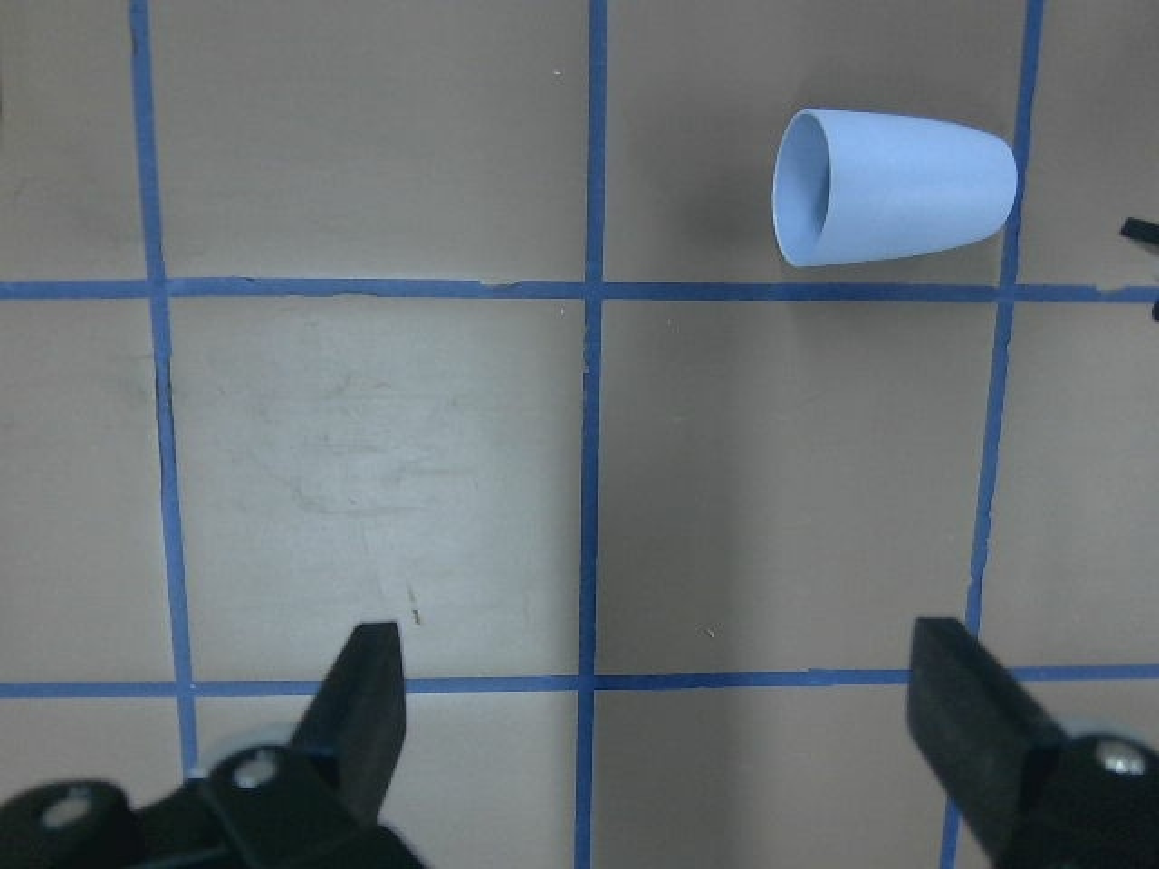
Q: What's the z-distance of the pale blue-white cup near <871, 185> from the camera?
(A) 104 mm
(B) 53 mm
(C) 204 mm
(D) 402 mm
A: D
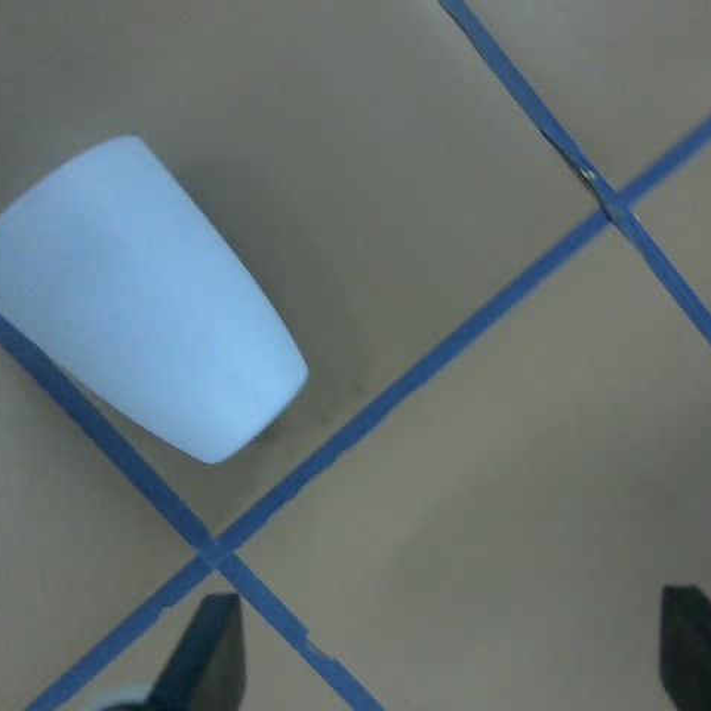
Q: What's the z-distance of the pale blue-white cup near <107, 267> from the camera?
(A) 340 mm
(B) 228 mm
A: B
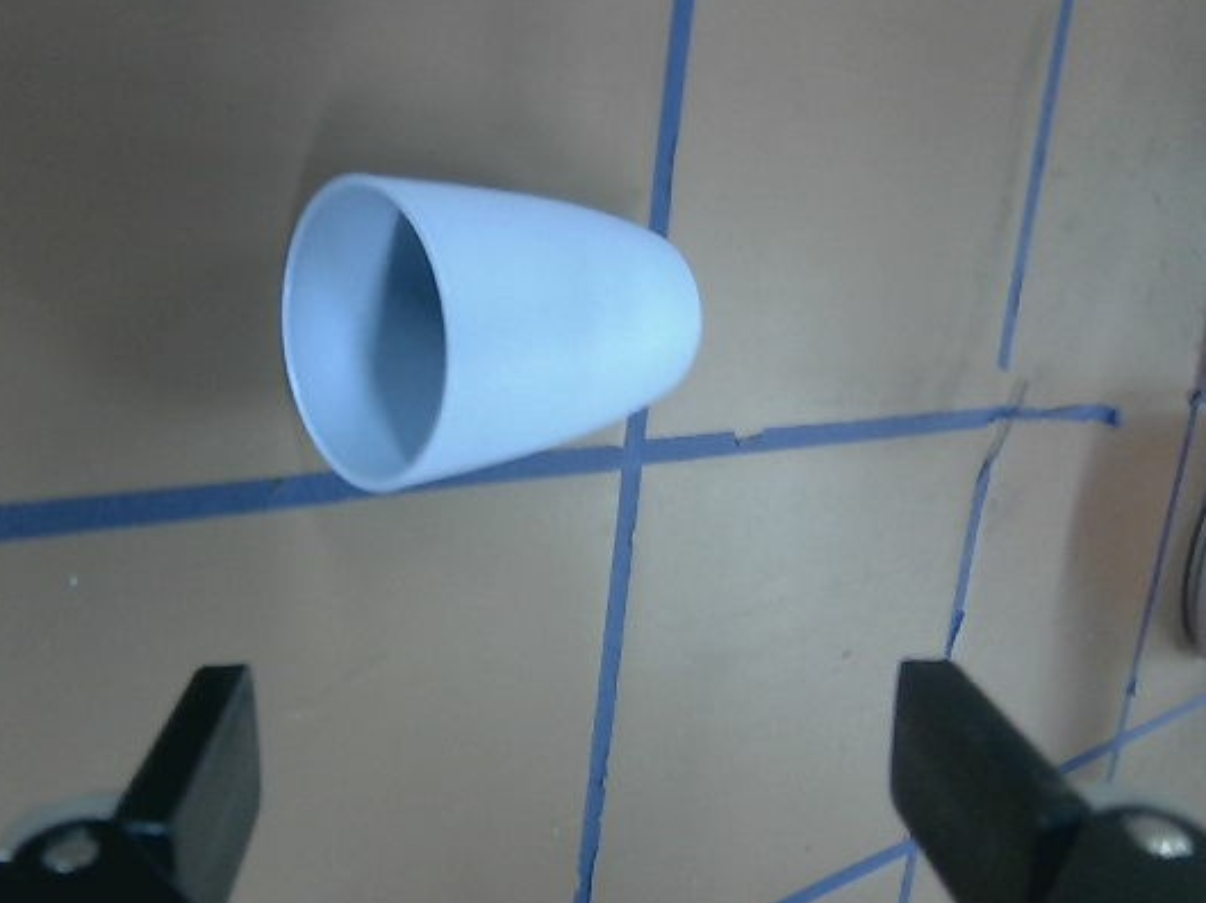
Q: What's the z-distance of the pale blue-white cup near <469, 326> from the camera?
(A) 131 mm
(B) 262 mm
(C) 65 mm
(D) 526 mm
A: B
